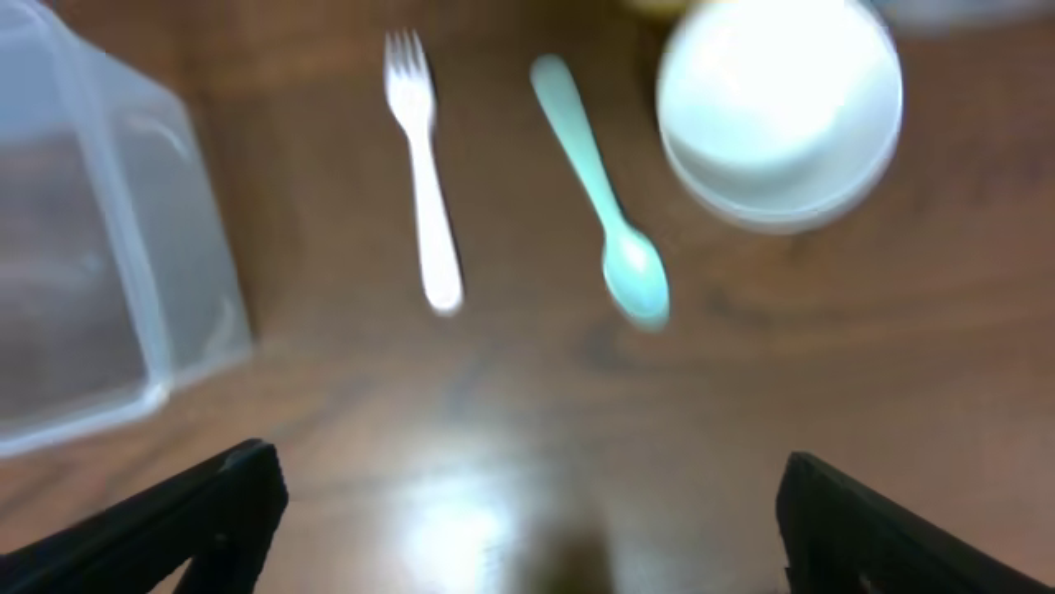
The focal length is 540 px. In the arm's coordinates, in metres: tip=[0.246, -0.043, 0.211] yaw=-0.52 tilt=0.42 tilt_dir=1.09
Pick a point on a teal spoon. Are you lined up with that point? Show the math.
Teal spoon: pixel (602, 188)
Going straight down, the gripper lands at: (532, 349)
Offset right in the image ≈ 0.039 m
Offset up in the image ≈ 0.093 m
Image right, in the arm's axes = (cos(yaw), sin(yaw)) = (cos(-0.52), sin(-0.52)) = (0.868, -0.497)
Image up, in the arm's axes = (-sin(yaw), cos(yaw)) = (0.497, 0.868)
Move = offset right · image right + offset up · image up = 0.039 · (0.868, -0.497) + 0.093 · (0.497, 0.868) = (0.080, 0.061) m
Goal = tip + move = (0.246, -0.043) + (0.080, 0.061) = (0.326, 0.018) m
Length of the move = √(0.080² + 0.061²) = 0.101 m
Lined up (within 0.02 m)? 0.101 ≥ 0.02, so no
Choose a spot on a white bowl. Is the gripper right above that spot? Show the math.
White bowl: pixel (780, 101)
Going straight down, the gripper lands at: (532, 349)
Offset right in the image ≈ 0.141 m
Offset up in the image ≈ 0.143 m
Image right, in the arm's axes = (cos(yaw), sin(yaw)) = (cos(-0.52), sin(-0.52)) = (0.868, -0.497)
Image up, in the arm's axes = (-sin(yaw), cos(yaw)) = (0.497, 0.868)
Move = offset right · image right + offset up · image up = 0.141 · (0.868, -0.497) + 0.143 · (0.497, 0.868) = (0.193, 0.054) m
Goal = tip + move = (0.246, -0.043) + (0.193, 0.054) = (0.439, 0.011) m
Length of the move = √(0.193² + 0.054²) = 0.200 m
Lined up (within 0.02 m)? 0.200 ≥ 0.02, so no
